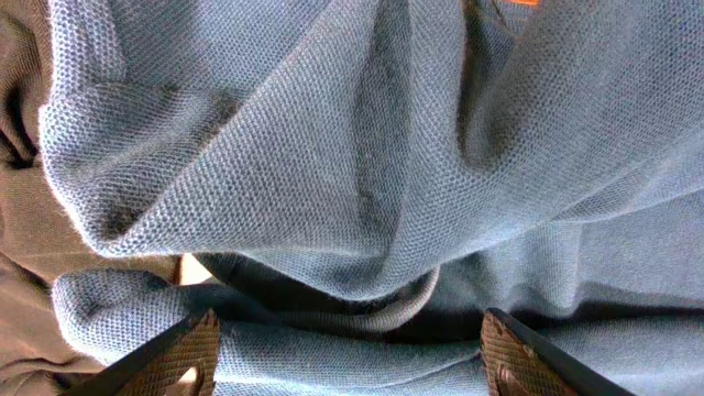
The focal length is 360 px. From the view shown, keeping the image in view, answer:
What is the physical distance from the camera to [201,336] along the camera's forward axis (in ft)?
0.279

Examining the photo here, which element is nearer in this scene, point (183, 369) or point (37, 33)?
point (183, 369)

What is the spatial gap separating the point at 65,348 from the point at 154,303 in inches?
6.17

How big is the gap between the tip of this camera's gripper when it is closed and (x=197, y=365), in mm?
38

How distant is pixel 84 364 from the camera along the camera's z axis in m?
0.205

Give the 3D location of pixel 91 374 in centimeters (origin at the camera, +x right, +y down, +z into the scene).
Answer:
(-17.0, 11.5, 23.0)

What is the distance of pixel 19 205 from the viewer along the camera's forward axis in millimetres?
141

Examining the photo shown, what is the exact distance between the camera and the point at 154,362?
6.6cm

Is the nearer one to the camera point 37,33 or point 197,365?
point 197,365

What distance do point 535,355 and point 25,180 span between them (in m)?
0.176

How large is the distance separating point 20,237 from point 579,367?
0.663ft

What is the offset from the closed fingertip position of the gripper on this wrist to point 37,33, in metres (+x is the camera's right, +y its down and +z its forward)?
(-0.117, -0.095, 0.037)

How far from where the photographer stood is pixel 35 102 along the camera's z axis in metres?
0.146

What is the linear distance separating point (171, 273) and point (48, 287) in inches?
2.40

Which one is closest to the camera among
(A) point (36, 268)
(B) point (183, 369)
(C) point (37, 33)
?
(B) point (183, 369)

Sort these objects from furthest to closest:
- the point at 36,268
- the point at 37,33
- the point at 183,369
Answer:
the point at 36,268
the point at 37,33
the point at 183,369

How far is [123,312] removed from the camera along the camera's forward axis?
3.70 inches

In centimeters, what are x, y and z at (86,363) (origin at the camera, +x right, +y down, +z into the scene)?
(-15.5, 9.6, 20.5)

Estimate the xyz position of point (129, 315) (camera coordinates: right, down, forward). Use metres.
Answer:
(-0.059, 0.031, 0.094)

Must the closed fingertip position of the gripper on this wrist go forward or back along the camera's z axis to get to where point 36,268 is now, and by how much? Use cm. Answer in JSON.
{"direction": "forward", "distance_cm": 7.3}

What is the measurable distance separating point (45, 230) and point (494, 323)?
0.175 metres

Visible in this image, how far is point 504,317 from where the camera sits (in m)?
0.085

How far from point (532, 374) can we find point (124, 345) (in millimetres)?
97

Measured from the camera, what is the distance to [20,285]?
17.8 centimetres

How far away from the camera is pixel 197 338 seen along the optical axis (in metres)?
0.083

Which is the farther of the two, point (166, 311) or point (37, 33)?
point (37, 33)
